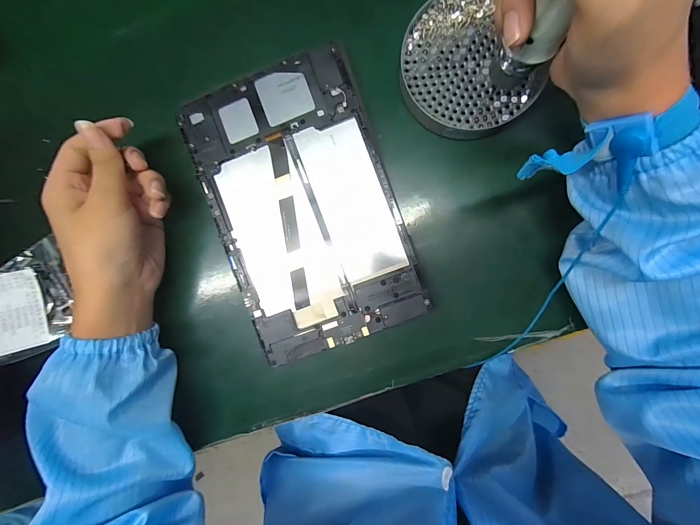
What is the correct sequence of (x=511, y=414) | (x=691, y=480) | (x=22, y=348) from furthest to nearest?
(x=511, y=414)
(x=22, y=348)
(x=691, y=480)

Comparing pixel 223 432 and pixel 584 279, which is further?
pixel 223 432

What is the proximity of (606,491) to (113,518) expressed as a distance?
0.413 meters

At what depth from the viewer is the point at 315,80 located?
0.252 metres

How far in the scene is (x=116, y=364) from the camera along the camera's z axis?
0.763 ft

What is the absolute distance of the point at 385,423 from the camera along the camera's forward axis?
355 mm

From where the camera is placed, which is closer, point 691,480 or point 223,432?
point 691,480

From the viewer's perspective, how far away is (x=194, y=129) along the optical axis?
264 mm

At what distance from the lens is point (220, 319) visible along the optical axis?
0.305 m

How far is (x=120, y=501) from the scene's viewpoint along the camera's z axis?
0.244 m

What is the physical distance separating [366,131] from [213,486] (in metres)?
1.326

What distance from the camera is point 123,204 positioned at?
0.236 meters

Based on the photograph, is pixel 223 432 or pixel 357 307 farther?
pixel 223 432

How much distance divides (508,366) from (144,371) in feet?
1.537

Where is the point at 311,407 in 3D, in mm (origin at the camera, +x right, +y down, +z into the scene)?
(-36, 136, 284)

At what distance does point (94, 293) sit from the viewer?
0.223 m

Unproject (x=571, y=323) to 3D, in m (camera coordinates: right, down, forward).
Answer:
(0.188, 0.052, 0.258)

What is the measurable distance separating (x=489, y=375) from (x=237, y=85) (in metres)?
0.444

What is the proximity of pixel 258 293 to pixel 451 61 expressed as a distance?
25.5 cm

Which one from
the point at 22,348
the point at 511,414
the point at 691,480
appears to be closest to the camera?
the point at 691,480

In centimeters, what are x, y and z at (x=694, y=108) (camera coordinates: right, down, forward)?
(17.8, -8.0, 15.6)

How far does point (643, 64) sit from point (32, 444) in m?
0.446

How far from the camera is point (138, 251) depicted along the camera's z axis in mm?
243
